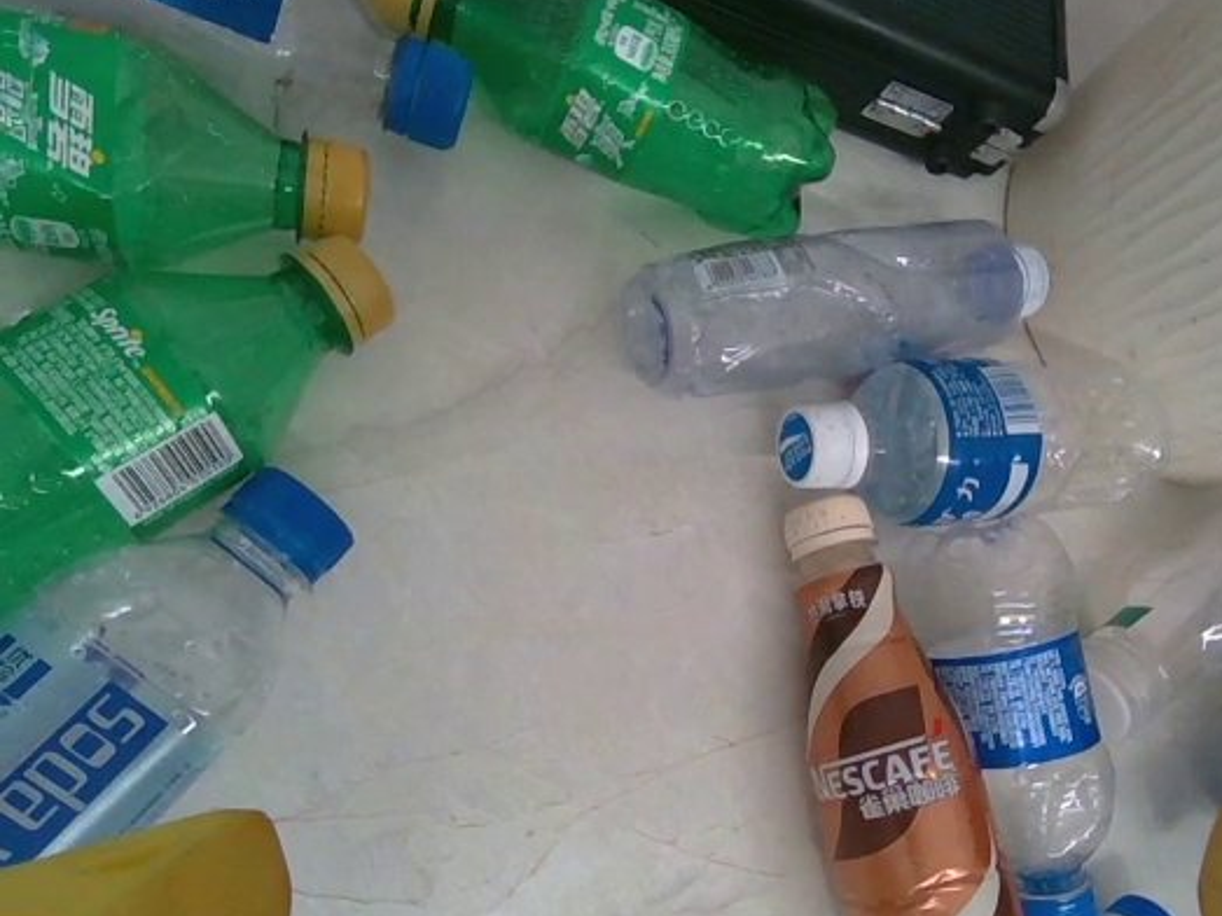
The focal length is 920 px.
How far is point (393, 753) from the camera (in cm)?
28.0
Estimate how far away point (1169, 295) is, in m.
0.366
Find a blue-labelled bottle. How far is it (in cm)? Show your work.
Pixel: (143, 655)
Edge pixels: (70, 572), (219, 749)
Apparent size = √((219 - 70)² + (749 - 572)²) = 231 px
Physical size ≈ 5.4 cm
Depth = focal length × physical size / apparent size = 920 × 5.4 / 231 = 21.5 cm
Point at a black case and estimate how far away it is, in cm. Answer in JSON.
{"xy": [931, 43], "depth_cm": 35.2}
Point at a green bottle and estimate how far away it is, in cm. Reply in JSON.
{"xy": [594, 71], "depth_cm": 29.5}
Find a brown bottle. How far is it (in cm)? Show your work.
Pixel: (917, 865)
Edge pixels: (809, 765), (957, 719)
Apparent size = √((957 - 809)² + (765 - 719)²) = 155 px
Physical size ≈ 5.2 cm
Depth = focal length × physical size / apparent size = 920 × 5.2 / 155 = 30.9 cm
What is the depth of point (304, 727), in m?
0.271
